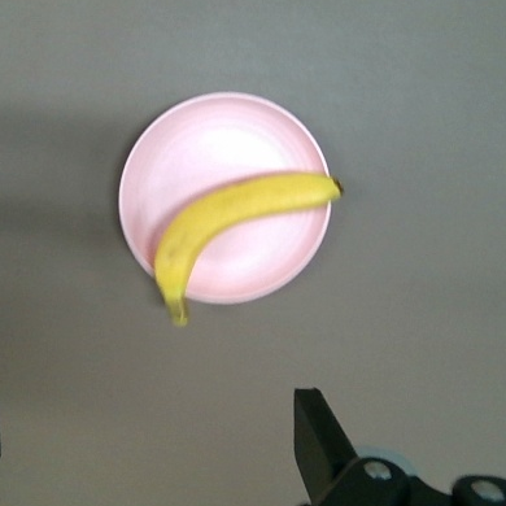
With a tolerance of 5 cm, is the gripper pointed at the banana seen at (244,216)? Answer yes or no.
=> no
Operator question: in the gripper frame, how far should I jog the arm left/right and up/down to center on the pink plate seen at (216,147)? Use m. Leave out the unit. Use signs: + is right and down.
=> 0.047, -0.088
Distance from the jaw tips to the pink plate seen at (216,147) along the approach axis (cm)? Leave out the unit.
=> 31.3
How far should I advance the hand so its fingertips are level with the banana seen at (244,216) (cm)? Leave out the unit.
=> 28.2
